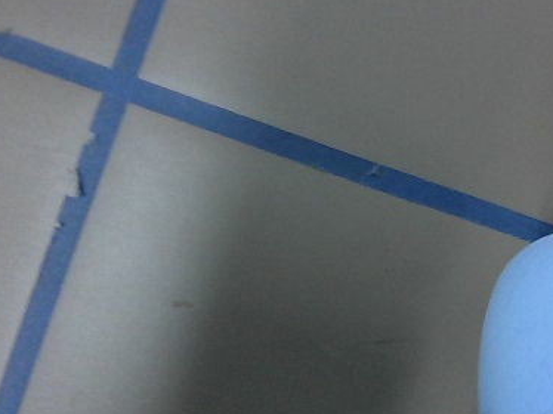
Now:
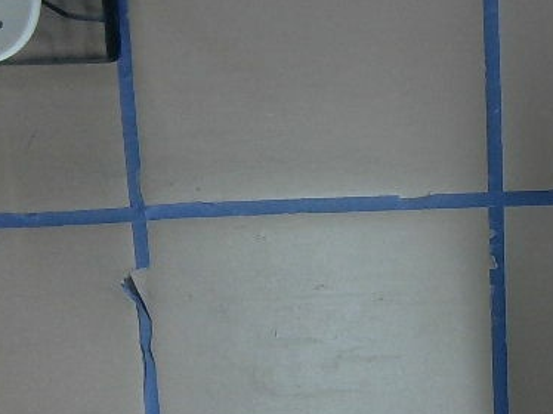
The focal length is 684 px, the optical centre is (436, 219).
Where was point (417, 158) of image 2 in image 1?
out of view
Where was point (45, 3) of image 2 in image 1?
out of view
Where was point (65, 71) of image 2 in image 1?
out of view
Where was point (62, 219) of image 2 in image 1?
out of view
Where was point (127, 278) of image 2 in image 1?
out of view
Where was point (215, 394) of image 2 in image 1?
out of view
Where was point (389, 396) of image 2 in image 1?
out of view
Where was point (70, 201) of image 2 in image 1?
out of view
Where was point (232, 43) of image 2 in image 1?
out of view
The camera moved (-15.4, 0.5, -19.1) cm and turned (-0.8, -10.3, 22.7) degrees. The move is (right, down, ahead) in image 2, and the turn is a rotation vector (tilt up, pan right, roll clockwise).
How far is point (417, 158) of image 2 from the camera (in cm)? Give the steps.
In image 1: out of view, so can't triangulate
Depth by eye ≈ 44.9 cm
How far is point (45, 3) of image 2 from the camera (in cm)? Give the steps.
In image 1: out of view, so can't triangulate
Depth by eye ≈ 43.5 cm
